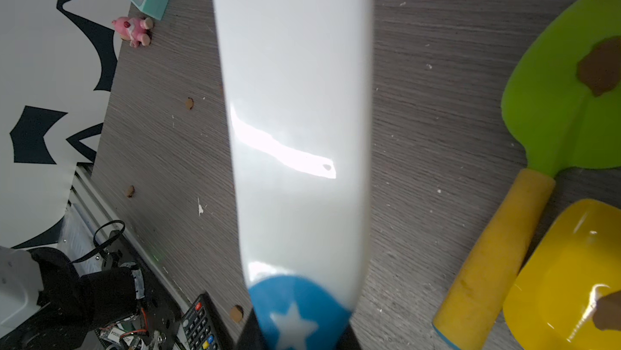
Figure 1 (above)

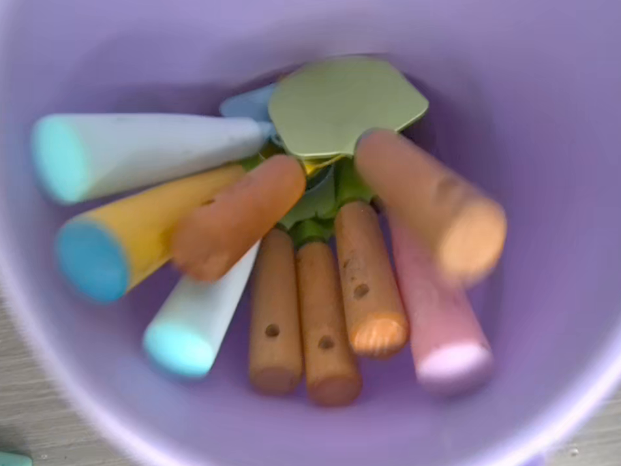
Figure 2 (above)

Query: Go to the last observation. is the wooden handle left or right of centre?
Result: Left.
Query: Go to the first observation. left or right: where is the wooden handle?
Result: Right.
